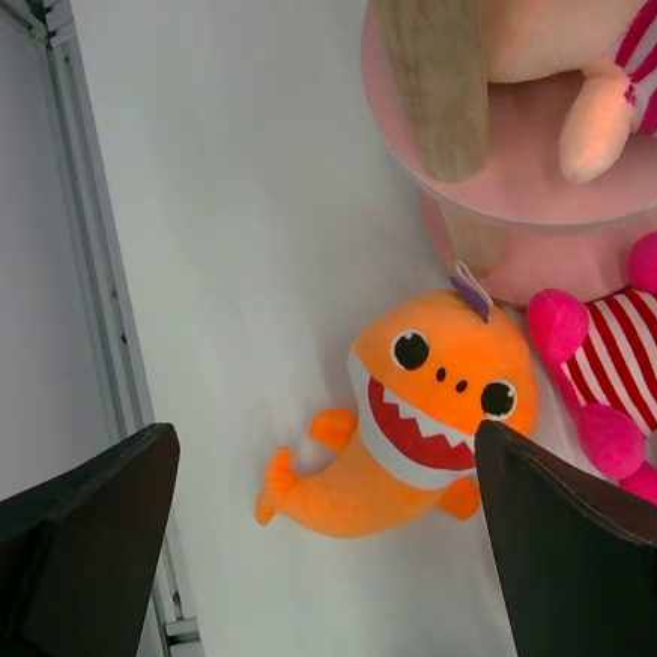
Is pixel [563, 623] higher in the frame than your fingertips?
no
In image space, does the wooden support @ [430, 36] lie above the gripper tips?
yes
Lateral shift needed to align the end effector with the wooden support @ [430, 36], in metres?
right by 0.028
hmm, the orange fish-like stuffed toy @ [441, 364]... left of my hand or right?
right
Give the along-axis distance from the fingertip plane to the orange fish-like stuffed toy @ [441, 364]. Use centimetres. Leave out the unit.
13.4
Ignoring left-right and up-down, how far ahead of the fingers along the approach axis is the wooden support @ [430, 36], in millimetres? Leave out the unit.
86
